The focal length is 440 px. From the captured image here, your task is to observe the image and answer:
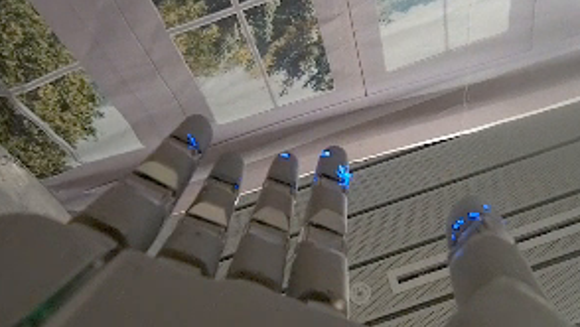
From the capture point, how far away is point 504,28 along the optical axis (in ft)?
2.55

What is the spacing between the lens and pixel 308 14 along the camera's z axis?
0.72 meters

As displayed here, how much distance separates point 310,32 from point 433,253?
38.44 inches

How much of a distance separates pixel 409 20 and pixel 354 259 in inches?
36.89

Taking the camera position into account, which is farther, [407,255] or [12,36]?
[407,255]

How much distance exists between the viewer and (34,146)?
832 mm

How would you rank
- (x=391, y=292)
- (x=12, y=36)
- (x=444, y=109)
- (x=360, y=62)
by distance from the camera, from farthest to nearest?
(x=391, y=292) → (x=444, y=109) → (x=360, y=62) → (x=12, y=36)

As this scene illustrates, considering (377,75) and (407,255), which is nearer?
(377,75)

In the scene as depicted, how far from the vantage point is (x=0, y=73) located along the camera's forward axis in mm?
726

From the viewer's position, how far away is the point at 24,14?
2.178 feet

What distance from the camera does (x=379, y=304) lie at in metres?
1.40

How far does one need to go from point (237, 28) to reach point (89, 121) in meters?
0.31

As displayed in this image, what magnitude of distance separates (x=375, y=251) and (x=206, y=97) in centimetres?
92.9

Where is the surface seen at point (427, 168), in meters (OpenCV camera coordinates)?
(0.533, 0.019, 1.661)

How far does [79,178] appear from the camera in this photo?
89.8 centimetres

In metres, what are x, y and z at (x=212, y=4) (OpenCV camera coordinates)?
(-0.115, -0.223, 0.691)

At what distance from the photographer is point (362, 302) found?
142.0 cm

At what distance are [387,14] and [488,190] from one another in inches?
40.65

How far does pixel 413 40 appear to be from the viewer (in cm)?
77.2

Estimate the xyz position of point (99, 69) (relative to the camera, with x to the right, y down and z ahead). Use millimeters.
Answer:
(-303, -138, 742)

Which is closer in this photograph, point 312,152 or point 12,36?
point 12,36

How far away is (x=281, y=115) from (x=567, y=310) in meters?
1.05

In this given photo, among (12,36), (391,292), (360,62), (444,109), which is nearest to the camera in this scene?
(12,36)
